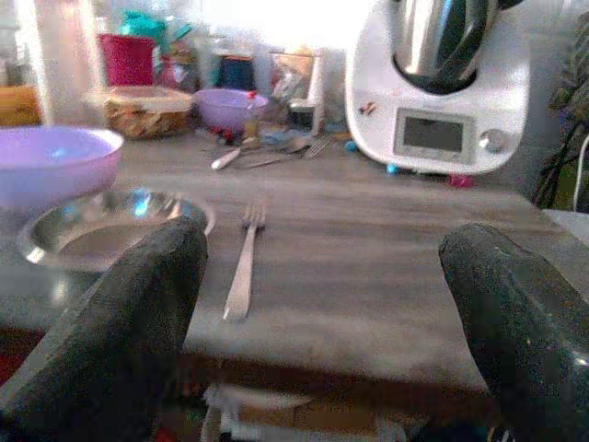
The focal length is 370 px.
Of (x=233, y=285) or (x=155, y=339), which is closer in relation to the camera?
(x=155, y=339)

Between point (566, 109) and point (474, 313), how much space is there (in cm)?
82.3

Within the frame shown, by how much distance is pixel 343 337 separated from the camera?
251mm

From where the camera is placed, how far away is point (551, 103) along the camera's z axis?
746 millimetres

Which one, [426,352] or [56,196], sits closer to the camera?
[426,352]

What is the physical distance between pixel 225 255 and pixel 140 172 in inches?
8.99

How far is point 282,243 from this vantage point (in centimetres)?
35.0

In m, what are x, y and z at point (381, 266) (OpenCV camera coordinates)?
(0.079, 0.045, 0.333)

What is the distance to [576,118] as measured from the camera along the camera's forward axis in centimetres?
69.0

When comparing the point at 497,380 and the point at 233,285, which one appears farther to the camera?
the point at 233,285

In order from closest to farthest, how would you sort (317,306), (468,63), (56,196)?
(317,306) → (56,196) → (468,63)

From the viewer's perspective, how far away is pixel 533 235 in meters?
0.436

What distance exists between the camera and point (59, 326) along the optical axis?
0.197 ft

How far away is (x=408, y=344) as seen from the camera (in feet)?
0.823

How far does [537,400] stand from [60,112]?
0.597 meters

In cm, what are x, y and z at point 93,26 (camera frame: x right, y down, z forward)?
(-26.1, -24.9, 48.5)

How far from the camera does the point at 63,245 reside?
0.298 meters

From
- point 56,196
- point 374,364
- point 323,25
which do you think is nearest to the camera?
point 374,364

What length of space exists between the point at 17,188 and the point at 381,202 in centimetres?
38.4

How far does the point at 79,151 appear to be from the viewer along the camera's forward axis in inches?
16.50

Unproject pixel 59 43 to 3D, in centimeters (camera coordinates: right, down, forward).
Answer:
(-29.8, -22.1, 47.3)

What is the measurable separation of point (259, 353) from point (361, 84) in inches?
20.10

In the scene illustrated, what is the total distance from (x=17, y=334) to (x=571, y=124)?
0.889 meters
